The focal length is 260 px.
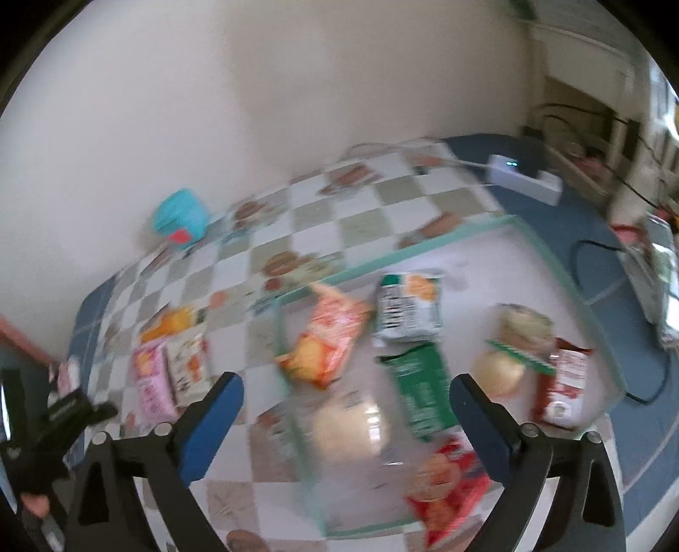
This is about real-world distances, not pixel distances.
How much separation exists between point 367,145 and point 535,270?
0.342 meters

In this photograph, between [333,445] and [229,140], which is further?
[229,140]

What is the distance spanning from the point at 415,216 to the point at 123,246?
0.637 m

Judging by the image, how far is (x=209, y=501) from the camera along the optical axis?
0.187m

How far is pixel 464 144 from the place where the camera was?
0.387 meters

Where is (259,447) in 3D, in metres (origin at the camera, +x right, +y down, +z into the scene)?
(-0.082, 0.143, 0.214)

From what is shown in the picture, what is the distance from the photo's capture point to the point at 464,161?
1.108ft

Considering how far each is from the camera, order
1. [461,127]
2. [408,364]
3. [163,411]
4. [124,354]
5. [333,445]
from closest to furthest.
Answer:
[333,445]
[408,364]
[163,411]
[124,354]
[461,127]

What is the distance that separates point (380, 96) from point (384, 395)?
0.441 metres

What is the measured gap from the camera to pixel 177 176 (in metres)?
0.377

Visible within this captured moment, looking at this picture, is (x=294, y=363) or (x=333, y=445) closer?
(x=333, y=445)

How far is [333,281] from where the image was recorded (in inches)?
10.33

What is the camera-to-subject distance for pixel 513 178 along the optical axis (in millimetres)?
288

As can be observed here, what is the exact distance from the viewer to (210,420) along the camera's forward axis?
0.076 metres

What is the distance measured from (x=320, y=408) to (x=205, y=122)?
0.452m

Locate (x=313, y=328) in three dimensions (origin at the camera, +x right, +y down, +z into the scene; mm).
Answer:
(-26, 25, 219)

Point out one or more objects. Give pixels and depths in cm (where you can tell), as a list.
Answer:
- green packet (419, 391): 18.3 cm
- red packet (445, 484): 11.5 cm
- power strip (523, 181): 27.8 cm
- black cable (666, 380)
- green-rimmed tray (424, 249): 25.8 cm
- orange bag (326, 344): 21.6 cm

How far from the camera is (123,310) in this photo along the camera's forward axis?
15.79 inches
